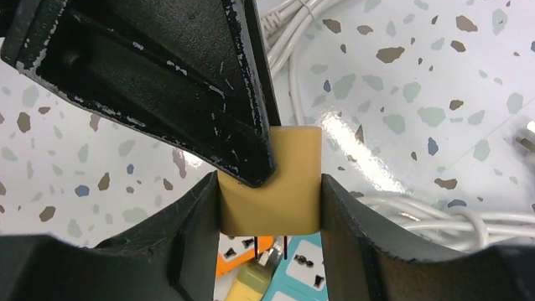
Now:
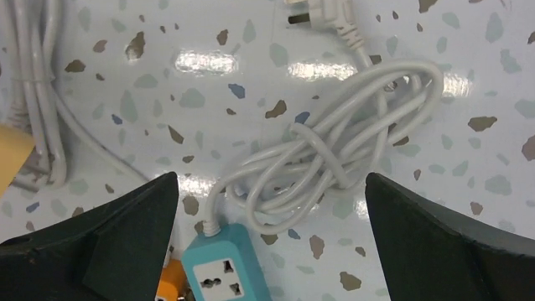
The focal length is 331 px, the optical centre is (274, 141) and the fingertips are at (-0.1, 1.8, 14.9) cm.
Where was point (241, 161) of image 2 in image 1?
[399, 197]
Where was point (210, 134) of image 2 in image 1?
[384, 157]
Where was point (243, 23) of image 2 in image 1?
[477, 109]
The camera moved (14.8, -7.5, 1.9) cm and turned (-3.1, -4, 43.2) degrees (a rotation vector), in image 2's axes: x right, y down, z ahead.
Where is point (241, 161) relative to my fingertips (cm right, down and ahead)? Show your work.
In image 1: (399, 197)
Lens distortion: small
Corrected for the turn = (399, 197) rotated by (3.1, 4, -43.2) degrees = (422, 70)
Disparity in x = 422 - 241 = 181 px
Pixels from centre = 422 - 274 = 148 px
Depth = (focal length * move right - pixels from centre * move ahead) / disparity = (331 * 14.8 - 148 * 1.9) / 181 = (4898.8 - 281.2) / 181 = 4617.6 / 181 = 25.5 cm
Right of the camera = (x - centre x) * depth / focal length = (241 - 274) * 25.5 / 331 = -2.5 cm
Down from the camera = (y - centre y) * depth / focal length = (161 - 141) * 25.5 / 331 = 1.5 cm
From the fingertips = (right, down, depth) - fingertips = (-2.5, 1.5, 25.5) - (-0.1, 1.8, 14.9) = (-2.4, -0.3, 10.6) cm
Is that point where the fingertips would close? no
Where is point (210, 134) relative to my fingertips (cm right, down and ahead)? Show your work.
In image 1: (384, 157)
Lens distortion: small
Corrected for the turn = (384, 157) rotated by (3.1, 4, -43.2) degrees = (383, 50)
Disparity in x = 383 - 210 = 173 px
Pixels from centre = 383 - 274 = 109 px
Depth = (focal length * move right - pixels from centre * move ahead) / disparity = (331 * 14.8 - 109 * 1.9) / 173 = (4898.8 - 207.1) / 173 = 4691.7 / 173 = 27.1 cm
Right of the camera = (x - centre x) * depth / focal length = (210 - 274) * 27.1 / 331 = -5.2 cm
Down from the camera = (y - centre y) * depth / focal length = (134 - 141) * 27.1 / 331 = -0.6 cm
From the fingertips = (right, down, depth) - fingertips = (-5.2, -0.6, 27.1) - (-0.1, 1.8, 14.9) = (-5.1, -2.4, 12.2) cm
Is that point where the fingertips would close? no
